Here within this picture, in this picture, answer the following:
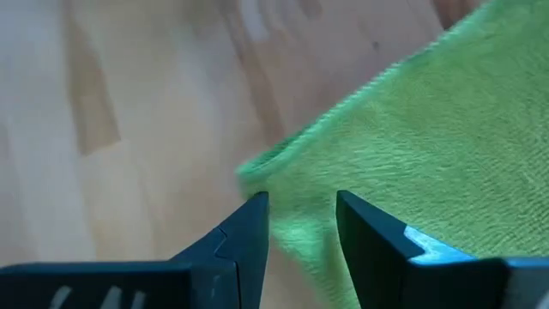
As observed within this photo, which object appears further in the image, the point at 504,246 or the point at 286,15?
the point at 286,15

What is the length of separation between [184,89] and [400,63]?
112 mm

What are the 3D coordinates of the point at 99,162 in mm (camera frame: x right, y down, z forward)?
(-107, 4, 164)

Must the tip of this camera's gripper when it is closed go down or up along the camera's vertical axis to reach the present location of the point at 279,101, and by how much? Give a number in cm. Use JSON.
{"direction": "up", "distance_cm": 4.6}

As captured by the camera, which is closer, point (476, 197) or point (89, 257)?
point (476, 197)

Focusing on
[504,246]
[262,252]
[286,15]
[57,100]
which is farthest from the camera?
[57,100]

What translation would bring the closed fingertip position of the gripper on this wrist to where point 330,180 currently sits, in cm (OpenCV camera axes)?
(1.4, -0.6, 2.6)

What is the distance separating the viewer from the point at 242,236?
0.07 meters

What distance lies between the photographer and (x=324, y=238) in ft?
0.44

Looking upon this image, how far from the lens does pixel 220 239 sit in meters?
0.07

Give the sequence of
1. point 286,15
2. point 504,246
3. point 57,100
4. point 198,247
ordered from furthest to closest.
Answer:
point 57,100, point 286,15, point 504,246, point 198,247

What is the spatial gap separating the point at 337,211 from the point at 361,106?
5.6 cm

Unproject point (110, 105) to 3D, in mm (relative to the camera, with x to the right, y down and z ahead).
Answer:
(-100, -30, 163)

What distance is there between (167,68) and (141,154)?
0.05 meters

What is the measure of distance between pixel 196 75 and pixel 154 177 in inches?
2.42

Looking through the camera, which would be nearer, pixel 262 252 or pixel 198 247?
pixel 198 247

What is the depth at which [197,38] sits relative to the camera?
0.15m

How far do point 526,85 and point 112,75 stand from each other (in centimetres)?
21.1

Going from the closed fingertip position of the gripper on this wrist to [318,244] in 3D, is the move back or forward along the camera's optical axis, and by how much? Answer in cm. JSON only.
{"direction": "forward", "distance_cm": 2.6}

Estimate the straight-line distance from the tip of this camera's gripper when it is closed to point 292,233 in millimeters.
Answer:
35

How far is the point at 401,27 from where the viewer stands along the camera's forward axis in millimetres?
132

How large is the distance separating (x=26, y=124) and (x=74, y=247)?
0.09 meters

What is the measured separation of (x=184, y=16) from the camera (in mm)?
156

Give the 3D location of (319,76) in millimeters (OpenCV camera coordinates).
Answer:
(20, -39, 139)

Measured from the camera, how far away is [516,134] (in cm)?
12.0

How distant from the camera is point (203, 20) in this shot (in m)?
0.15

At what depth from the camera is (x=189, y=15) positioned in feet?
0.51
